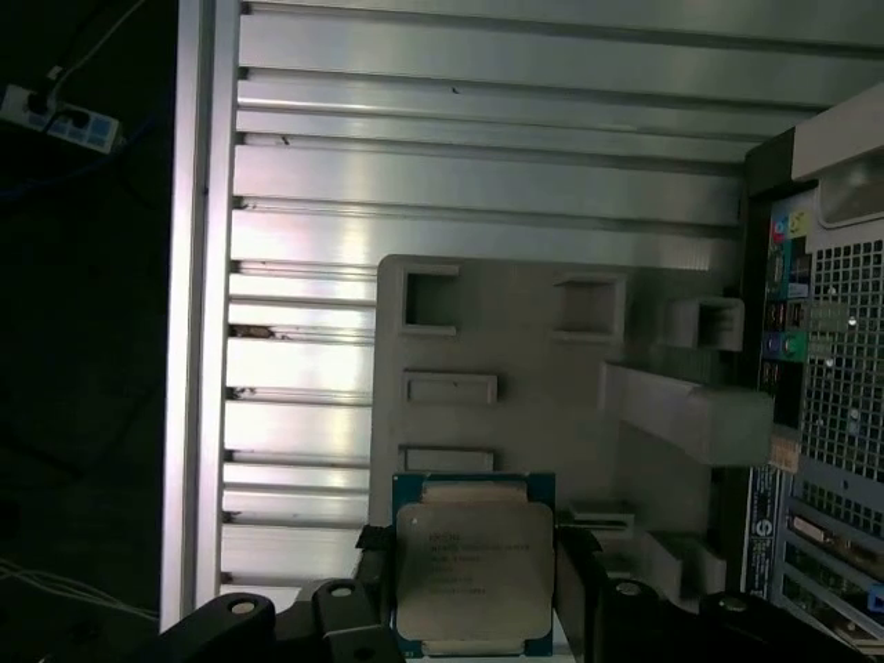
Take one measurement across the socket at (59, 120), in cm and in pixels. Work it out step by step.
Real size ≈ 6.5 cm
Edges: (54, 135), (65, 104)
Size in the image = √((65 − 54)² + (135 − 104)²) = 33 px
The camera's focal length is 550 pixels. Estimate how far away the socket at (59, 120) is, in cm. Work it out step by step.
Depth = focal length × real size / size in the image = 550 × 6.5 / 33 = 108.3 cm
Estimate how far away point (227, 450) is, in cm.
34.5
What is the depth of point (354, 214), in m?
0.34
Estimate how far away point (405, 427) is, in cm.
33.7
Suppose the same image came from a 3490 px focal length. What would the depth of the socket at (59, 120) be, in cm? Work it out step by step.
Depth = focal length × real size / size in the image = 3490 × 6.5 / 33 = 687.4 cm
